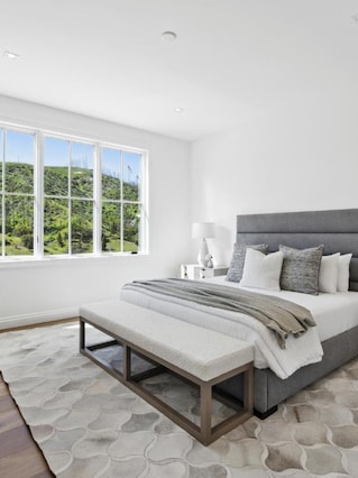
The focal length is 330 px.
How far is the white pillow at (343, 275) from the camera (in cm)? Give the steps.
Opposite edges: (345, 253), (341, 292)
Actual span ≈ 39.5 cm
Apparent span = √((345 - 341)² + (292 - 253)²) = 39 px
Distance from the camera = focal length × actual span / apparent span = 330 × 39.5 / 39 = 334.2 cm
